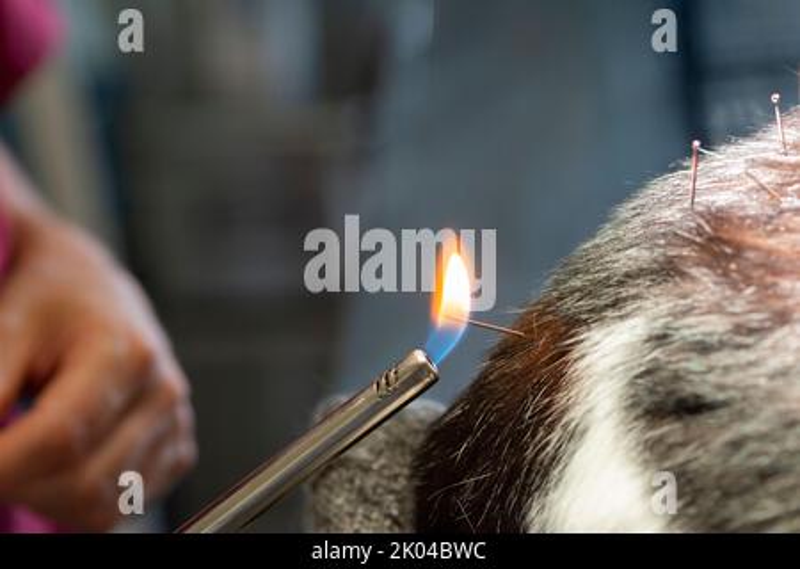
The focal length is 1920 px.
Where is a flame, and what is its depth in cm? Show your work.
Pixel: (448, 304)
Endpoints: (440, 361), (456, 248)
Size in the image = √((456 - 440)² + (361 - 248)²) = 114 px
Real size ≈ 2.9 cm
Depth = focal length × real size / size in the image = 1920 × 2.9 / 114 = 48.8 cm
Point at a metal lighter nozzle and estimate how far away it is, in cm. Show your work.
Pixel: (317, 445)
Endpoints: (182, 532), (431, 361)
Size in the image = √((431 - 182)² + (532 - 361)²) = 302 px
Real size ≈ 7.4 cm
Depth = focal length × real size / size in the image = 1920 × 7.4 / 302 = 47.0 cm
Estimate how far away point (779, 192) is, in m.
0.465
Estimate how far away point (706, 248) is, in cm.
46.1
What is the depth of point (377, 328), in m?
0.555
